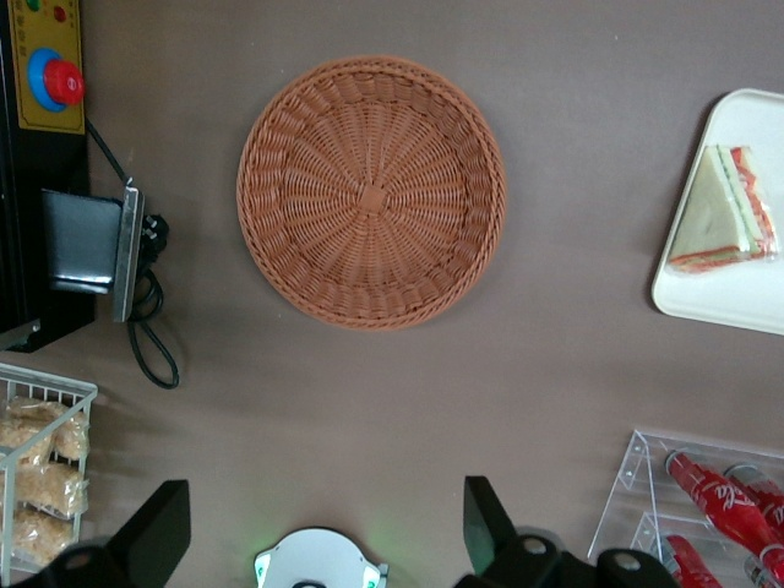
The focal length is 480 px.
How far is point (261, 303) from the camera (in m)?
0.610
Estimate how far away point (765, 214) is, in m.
0.500
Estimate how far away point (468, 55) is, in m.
0.526
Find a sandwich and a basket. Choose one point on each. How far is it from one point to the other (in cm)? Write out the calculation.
Sandwich: pixel (725, 227), depth ≈ 50.1 cm
Basket: pixel (371, 183), depth ≈ 55.5 cm
Gap across the image ≈ 38.3 cm
Depth gap = 55.5 - 50.1 = 5.4 cm
Total distance = √(gap across the image² + depth gap²) = √(38.3² + 5.4²) = 38.7 cm
